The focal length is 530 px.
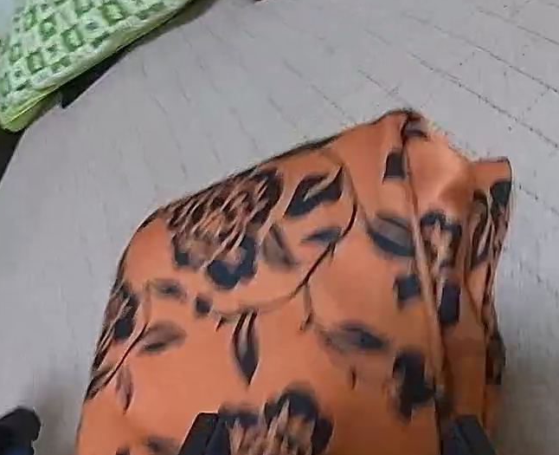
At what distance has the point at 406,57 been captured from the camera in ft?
1.308

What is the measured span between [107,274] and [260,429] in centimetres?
33.0

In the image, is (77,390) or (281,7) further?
(281,7)

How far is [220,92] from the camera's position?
534mm

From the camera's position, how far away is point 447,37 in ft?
1.265

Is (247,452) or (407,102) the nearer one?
(247,452)

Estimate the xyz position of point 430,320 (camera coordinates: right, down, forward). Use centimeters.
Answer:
(5.3, 3.2, 18.0)

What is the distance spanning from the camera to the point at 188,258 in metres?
0.252

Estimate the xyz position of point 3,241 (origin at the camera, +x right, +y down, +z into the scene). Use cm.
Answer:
(-41.6, 1.1, 72.5)

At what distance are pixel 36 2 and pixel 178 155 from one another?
45.2 cm

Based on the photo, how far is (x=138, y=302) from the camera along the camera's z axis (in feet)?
0.854

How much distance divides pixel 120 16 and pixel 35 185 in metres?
0.278

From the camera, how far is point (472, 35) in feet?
1.220

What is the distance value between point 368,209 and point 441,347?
0.209 feet

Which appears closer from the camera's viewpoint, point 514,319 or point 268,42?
point 514,319

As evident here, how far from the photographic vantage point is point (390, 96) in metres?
0.382

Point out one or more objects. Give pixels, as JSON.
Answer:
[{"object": "garment", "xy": [307, 337]}]

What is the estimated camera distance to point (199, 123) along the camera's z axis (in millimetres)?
522
